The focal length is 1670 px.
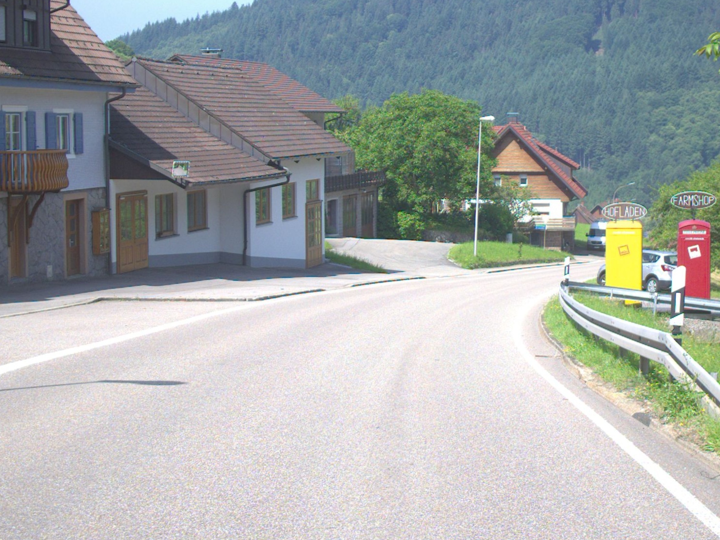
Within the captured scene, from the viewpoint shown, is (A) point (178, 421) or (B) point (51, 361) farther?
(B) point (51, 361)

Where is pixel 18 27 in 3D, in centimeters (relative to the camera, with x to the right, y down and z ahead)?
(-925, -655, 4545)

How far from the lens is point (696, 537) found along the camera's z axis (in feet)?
28.5

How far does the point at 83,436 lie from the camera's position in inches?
495

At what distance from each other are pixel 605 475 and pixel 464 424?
305 cm

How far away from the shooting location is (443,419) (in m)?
14.2

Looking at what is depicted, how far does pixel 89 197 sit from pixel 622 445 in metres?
39.9

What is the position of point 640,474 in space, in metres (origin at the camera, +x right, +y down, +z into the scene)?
(1.88, 1.36, 11.14)

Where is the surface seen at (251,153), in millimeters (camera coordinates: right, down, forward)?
(-4014, -4283, 61692)

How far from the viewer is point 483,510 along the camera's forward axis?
9468mm

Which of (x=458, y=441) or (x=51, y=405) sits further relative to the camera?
(x=51, y=405)

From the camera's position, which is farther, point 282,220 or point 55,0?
point 282,220

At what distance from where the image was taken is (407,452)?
11994 millimetres

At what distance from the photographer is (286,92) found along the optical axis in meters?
76.7

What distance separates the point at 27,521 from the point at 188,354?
12.7 meters

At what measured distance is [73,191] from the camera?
1944 inches

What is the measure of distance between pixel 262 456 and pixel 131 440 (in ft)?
4.11

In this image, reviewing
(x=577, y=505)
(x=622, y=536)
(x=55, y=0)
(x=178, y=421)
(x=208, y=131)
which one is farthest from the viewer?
(x=208, y=131)

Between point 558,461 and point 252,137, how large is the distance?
172ft

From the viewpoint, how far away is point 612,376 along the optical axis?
18980mm

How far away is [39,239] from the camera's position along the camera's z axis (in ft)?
155

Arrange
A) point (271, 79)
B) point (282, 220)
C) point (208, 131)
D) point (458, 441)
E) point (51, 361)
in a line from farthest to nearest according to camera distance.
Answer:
1. point (271, 79)
2. point (282, 220)
3. point (208, 131)
4. point (51, 361)
5. point (458, 441)

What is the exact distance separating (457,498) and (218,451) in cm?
252
